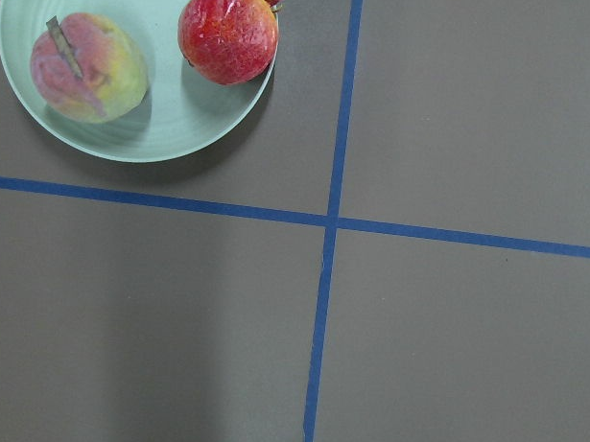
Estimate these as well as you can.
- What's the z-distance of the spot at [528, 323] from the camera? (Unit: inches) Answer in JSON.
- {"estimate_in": 16.4}
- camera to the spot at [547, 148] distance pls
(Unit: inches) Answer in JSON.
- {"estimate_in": 16.7}
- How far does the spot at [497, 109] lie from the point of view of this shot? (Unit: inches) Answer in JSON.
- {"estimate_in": 16.6}
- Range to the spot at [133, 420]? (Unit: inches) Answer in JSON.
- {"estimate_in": 15.0}
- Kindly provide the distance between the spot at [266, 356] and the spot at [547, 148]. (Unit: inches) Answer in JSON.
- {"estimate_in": 13.0}
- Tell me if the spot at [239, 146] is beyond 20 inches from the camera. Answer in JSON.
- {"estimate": false}
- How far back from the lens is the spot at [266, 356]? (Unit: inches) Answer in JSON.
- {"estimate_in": 15.5}
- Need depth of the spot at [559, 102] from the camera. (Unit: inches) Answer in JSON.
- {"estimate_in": 16.9}
